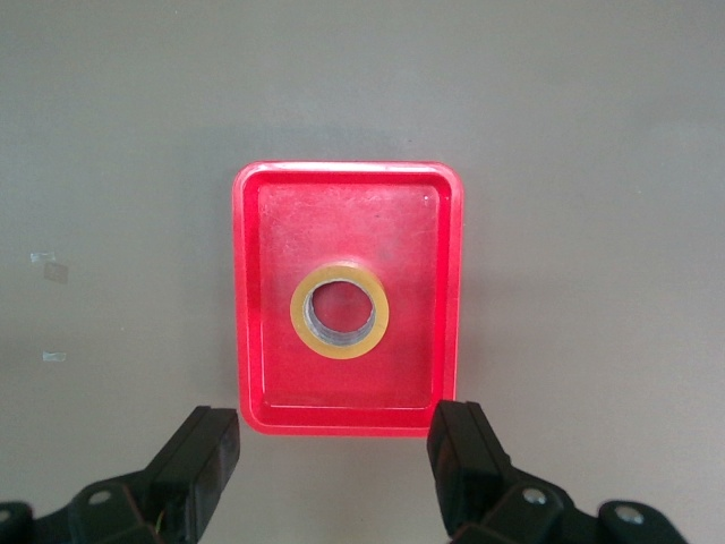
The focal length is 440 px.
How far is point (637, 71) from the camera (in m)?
0.500
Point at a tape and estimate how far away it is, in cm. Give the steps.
Pixel: (335, 345)
Endpoints: (294, 327), (385, 296)
Apparent span = √((385 - 294)² + (327 - 296)²) = 96 px
Physical span ≈ 11.1 cm
Distance from the camera = focal length · physical span / apparent span = 440 · 11.1 / 96 = 50.9 cm
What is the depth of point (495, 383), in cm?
56.0
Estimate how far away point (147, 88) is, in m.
0.517
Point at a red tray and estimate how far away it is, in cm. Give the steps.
Pixel: (348, 246)
Endpoints: (347, 163), (347, 434)
Apparent span = 434 - 163 = 271 px
Physical span ≈ 33.0 cm
Distance from the camera = focal length · physical span / apparent span = 440 · 33.0 / 271 = 53.6 cm
